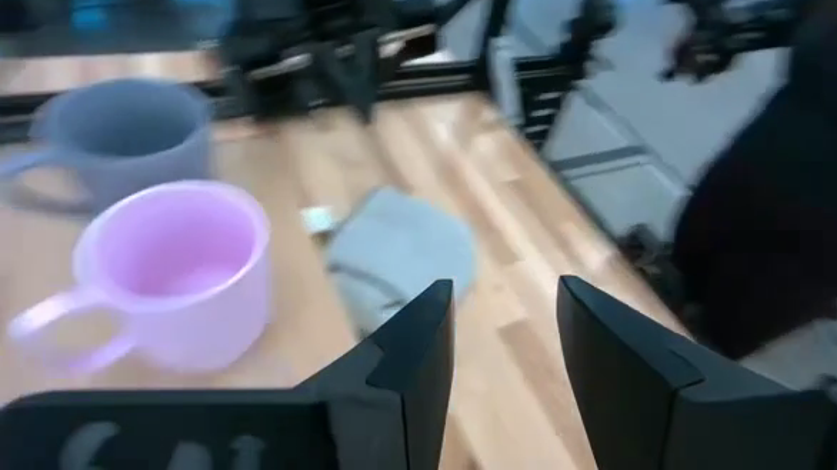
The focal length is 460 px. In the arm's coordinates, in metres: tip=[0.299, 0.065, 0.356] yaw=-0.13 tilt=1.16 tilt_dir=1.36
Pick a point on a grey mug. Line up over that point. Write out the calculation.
Grey mug: at (122, 129)
Spot straight below the gripper: below the picture
Error right in the picture ≈ -0.229 m
Error up in the picture ≈ 0.207 m
Picture right, in the arm's axes = (cos(yaw), sin(yaw)) = (cos(-0.13), sin(-0.13)) = (0.992, -0.130)
Picture up, in the arm's axes = (-sin(yaw), cos(yaw)) = (0.130, 0.992)
Move = error right × picture right + error up × picture up = -0.229 × (0.992, -0.130) + 0.207 × (0.130, 0.992) = (-0.200, 0.235) m
New position = tip + move = (0.299, 0.065) + (-0.200, 0.235) = (0.099, 0.300) m
Distance to move = √((-0.200)² + 0.235²) = 0.309 m
Already lined up (within 0.02 m)? 0.309 ≥ 0.02, so no
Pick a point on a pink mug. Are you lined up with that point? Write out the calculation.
Pink mug: at (169, 255)
Spot straight below the gripper: below the picture
Error right in the picture ≈ -0.171 m
Error up in the picture ≈ 0.127 m
Picture right, in the arm's axes = (cos(yaw), sin(yaw)) = (cos(-0.13), sin(-0.13)) = (0.992, -0.130)
Picture up, in the arm's axes = (-sin(yaw), cos(yaw)) = (0.130, 0.992)
Move = error right × picture right + error up × picture up = -0.171 × (0.992, -0.130) + 0.127 × (0.130, 0.992) = (-0.153, 0.148) m
New position = tip + move = (0.299, 0.065) + (-0.153, 0.148) = (0.146, 0.213) m
Distance to move = √((-0.153)² + 0.148²) = 0.213 m
Lined up (within 0.02 m)? 0.213 ≥ 0.02, so no
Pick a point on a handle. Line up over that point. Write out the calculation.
Handle: at (67, 303)
Spot straight below the gripper: below the picture
Error right in the picture ≈ -0.186 m
Error up in the picture ≈ 0.068 m
Picture right, in the arm's axes = (cos(yaw), sin(yaw)) = (cos(-0.13), sin(-0.13)) = (0.992, -0.130)
Picture up, in the arm's axes = (-sin(yaw), cos(yaw)) = (0.130, 0.992)
Move = error right × picture right + error up × picture up = -0.186 × (0.992, -0.130) + 0.068 × (0.130, 0.992) = (-0.176, 0.092) m
New position = tip + move = (0.299, 0.065) + (-0.176, 0.092) = (0.123, 0.157) m
Distance to move = √((-0.176)² + 0.092²) = 0.199 m
Already lined up (within 0.02 m)? 0.199 ≥ 0.02, so no
